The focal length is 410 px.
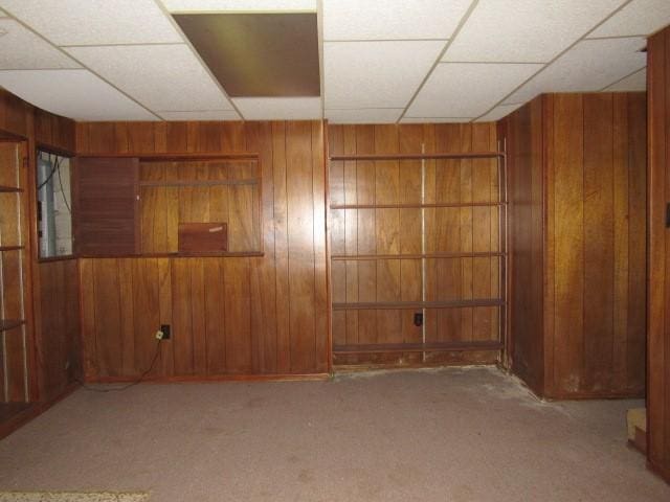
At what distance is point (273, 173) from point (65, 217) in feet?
5.54

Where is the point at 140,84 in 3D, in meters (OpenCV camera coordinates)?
(-1.16, -1.00, 2.48)

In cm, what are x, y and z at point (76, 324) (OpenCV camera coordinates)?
(-207, 59, 333)

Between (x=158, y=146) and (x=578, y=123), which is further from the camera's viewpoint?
(x=158, y=146)

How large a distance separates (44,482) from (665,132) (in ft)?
11.3

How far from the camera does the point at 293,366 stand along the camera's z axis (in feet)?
11.3

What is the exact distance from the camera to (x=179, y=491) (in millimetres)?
1963

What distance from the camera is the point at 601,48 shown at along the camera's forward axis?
2113mm

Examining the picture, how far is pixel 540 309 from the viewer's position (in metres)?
2.89

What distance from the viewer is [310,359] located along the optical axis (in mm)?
3441

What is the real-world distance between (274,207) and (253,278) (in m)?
0.61

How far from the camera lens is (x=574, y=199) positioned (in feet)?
9.22

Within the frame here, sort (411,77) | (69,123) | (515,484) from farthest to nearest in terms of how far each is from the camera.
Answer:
(69,123), (411,77), (515,484)

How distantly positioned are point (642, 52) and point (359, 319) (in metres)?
2.63

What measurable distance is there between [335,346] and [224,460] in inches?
59.7

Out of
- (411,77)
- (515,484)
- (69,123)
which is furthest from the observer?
(69,123)

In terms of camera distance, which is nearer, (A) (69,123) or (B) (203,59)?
(B) (203,59)

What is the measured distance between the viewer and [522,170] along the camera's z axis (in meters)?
3.16

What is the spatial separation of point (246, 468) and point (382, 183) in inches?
96.3

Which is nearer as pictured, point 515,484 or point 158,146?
point 515,484

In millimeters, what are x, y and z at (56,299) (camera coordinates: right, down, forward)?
(-2068, 361, 3072)

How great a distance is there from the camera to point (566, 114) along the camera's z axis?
9.18 ft

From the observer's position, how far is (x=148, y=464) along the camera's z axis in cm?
219
